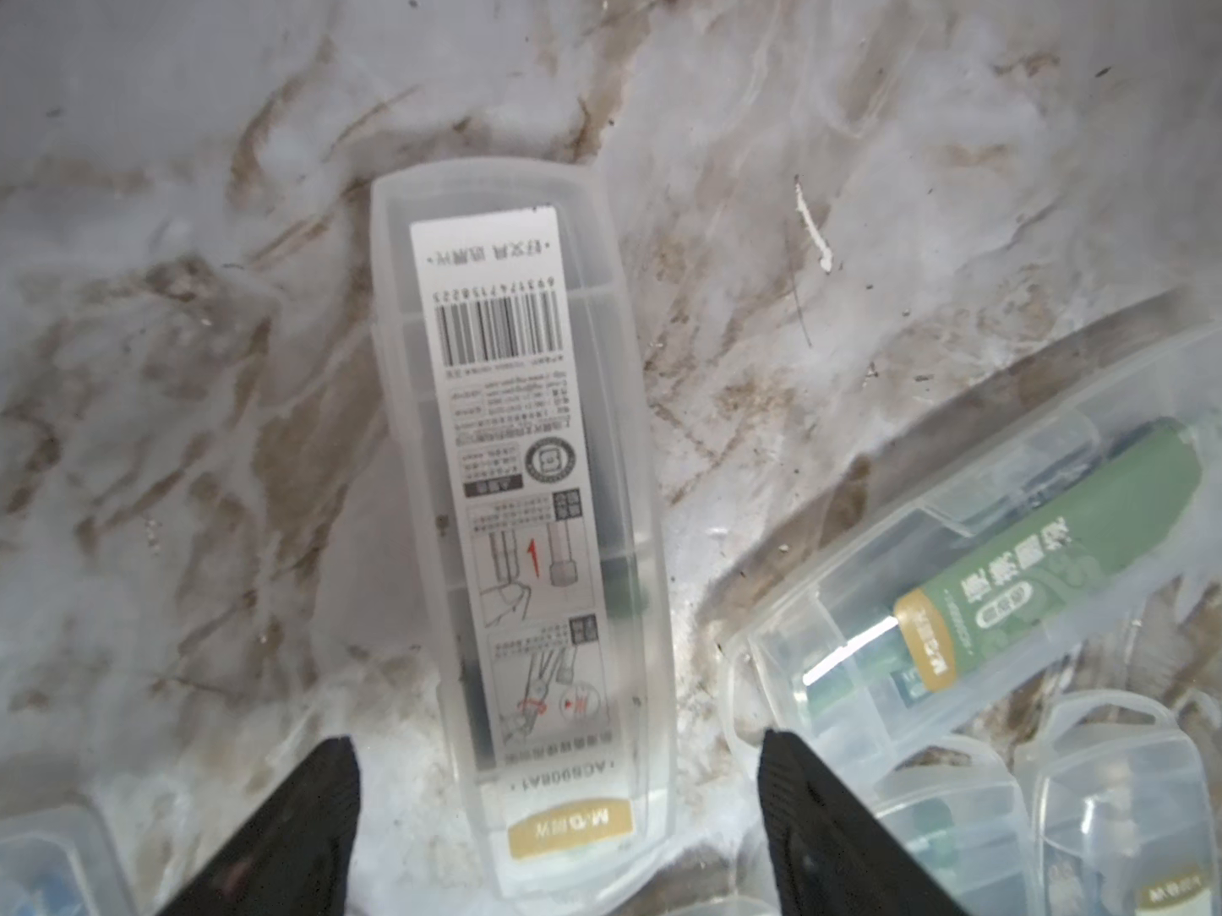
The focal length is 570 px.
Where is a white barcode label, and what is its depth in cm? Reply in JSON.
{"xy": [509, 325], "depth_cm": 10.7}
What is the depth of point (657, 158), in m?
0.113
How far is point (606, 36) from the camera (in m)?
0.109
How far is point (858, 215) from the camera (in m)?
0.120
